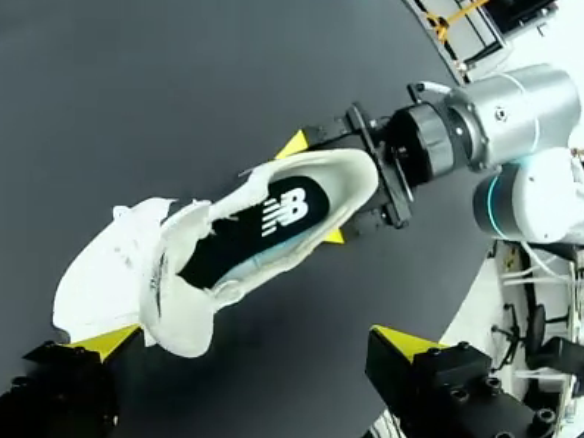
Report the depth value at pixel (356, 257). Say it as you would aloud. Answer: Thirty-nine centimetres.
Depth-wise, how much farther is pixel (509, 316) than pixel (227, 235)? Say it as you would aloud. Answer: Two hundred twenty centimetres.
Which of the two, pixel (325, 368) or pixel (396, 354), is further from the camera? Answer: Pixel (325, 368).
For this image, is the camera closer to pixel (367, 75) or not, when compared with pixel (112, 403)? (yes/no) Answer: No.
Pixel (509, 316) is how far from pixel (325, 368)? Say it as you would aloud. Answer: Three hundred fifteen centimetres.
